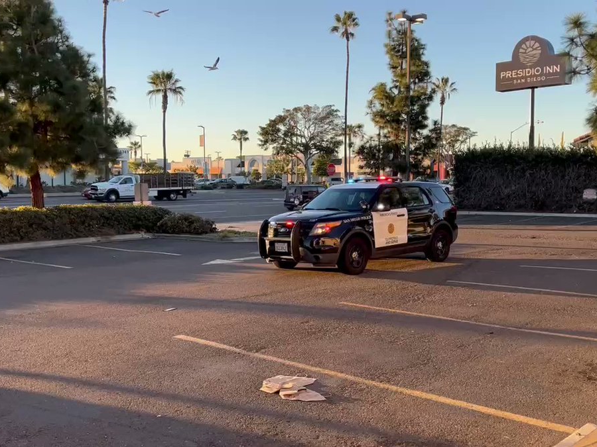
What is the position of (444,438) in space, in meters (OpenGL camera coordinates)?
(0.98, -1.44, -4.18)

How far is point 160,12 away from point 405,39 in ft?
47.7

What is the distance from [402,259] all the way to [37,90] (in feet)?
34.2

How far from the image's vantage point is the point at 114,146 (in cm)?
1814

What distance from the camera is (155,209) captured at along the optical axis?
19992 millimetres

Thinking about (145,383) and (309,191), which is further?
(309,191)

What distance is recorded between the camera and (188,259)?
13743 mm

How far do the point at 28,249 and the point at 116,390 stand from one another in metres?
11.9

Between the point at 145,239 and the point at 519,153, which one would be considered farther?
the point at 519,153

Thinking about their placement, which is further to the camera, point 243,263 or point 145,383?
point 243,263

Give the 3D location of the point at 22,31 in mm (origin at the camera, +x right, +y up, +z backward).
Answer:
(-7094, 4943, -16343)

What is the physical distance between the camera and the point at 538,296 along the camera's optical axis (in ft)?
30.0

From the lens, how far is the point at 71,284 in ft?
34.7

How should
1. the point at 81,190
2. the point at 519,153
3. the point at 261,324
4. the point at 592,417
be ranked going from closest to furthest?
the point at 592,417
the point at 261,324
the point at 519,153
the point at 81,190

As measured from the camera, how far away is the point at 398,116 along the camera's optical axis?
38.1 metres

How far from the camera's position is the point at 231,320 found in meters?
7.58

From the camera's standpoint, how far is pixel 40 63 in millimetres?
16425

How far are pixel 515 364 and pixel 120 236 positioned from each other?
47.5 ft

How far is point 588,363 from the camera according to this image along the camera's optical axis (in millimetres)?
5825

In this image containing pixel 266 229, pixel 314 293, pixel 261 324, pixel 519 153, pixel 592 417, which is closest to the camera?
pixel 592 417

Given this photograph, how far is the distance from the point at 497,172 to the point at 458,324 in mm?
25383

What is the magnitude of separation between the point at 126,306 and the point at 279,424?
4.67m

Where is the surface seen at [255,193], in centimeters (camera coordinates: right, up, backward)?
(-439, 314, -6483)
